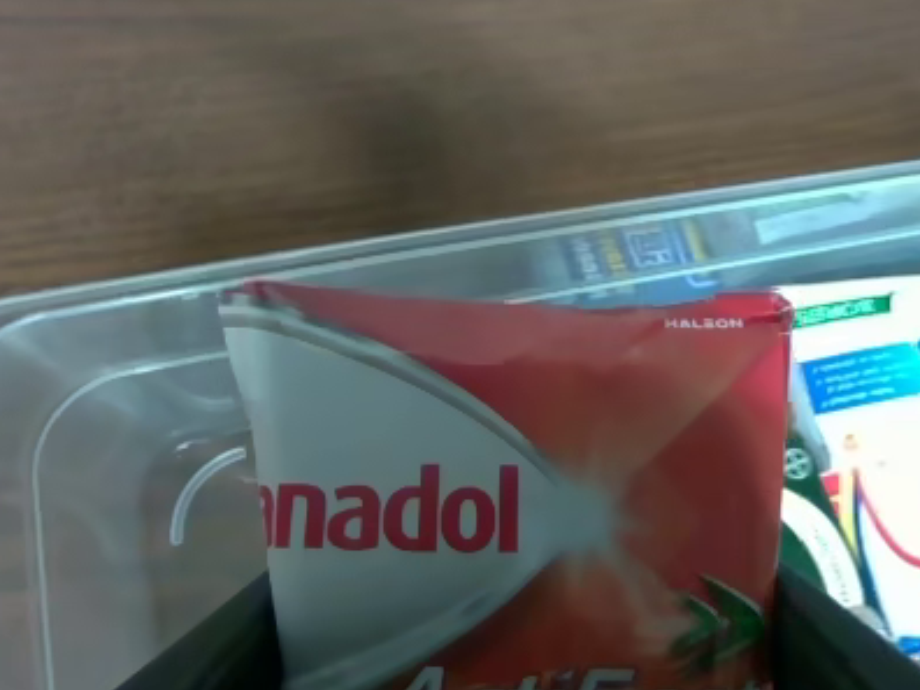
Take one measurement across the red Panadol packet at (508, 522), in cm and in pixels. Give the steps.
True span ≈ 5.2 cm
Edges: (266, 518), (779, 528)
Span in the image = sqrt((779 - 266)^2 + (528 - 518)^2) = 513 px
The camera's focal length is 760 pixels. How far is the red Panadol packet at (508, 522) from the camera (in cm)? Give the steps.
Distance from the camera = focal length * true span / span in the image = 760 * 5.2 / 513 = 7.7 cm
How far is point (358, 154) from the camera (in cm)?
25.4
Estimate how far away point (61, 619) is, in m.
0.20
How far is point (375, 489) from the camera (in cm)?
7.5
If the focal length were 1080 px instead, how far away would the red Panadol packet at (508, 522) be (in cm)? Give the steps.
Distance from the camera = focal length * true span / span in the image = 1080 * 5.2 / 513 = 10.9 cm
